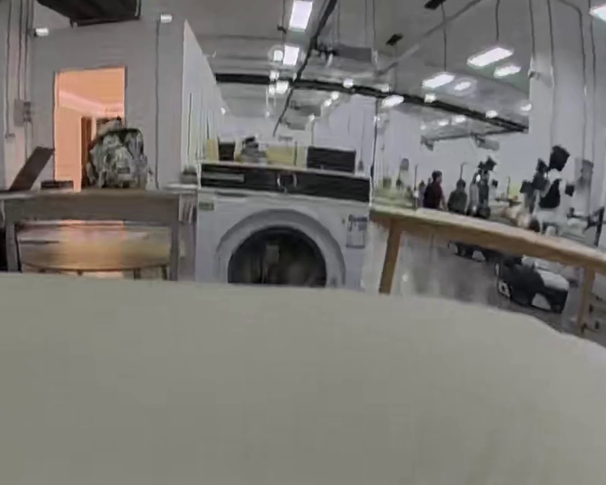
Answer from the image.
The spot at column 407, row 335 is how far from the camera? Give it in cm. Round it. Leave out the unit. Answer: 79
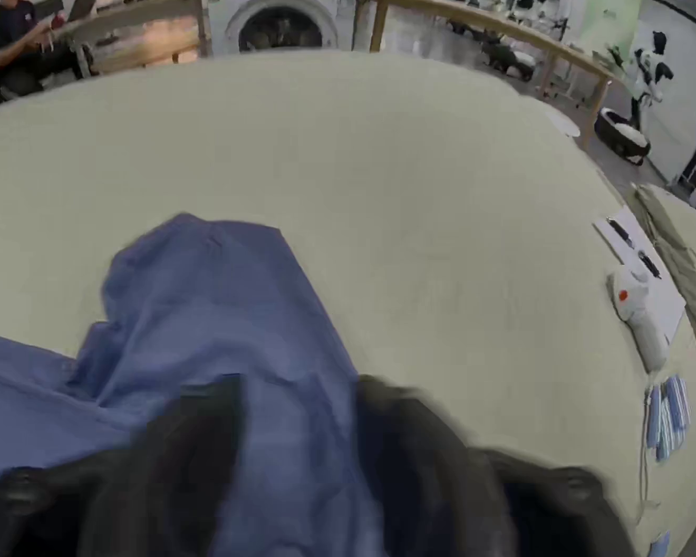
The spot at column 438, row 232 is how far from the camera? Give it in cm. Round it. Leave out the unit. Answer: 29
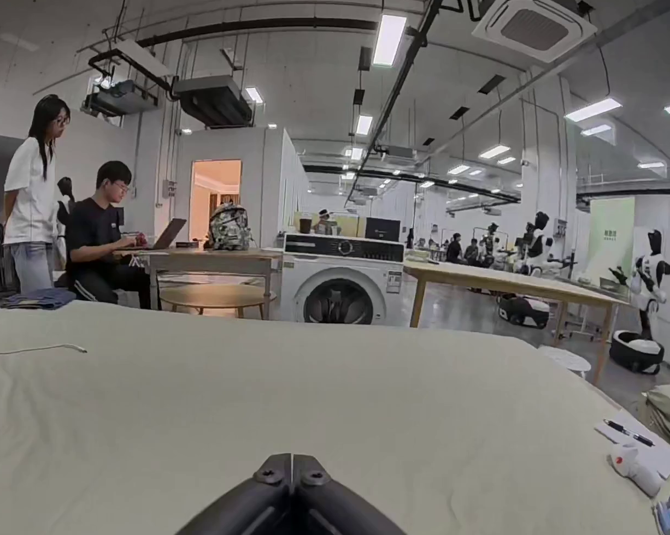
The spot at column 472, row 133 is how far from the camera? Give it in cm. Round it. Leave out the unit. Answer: 772
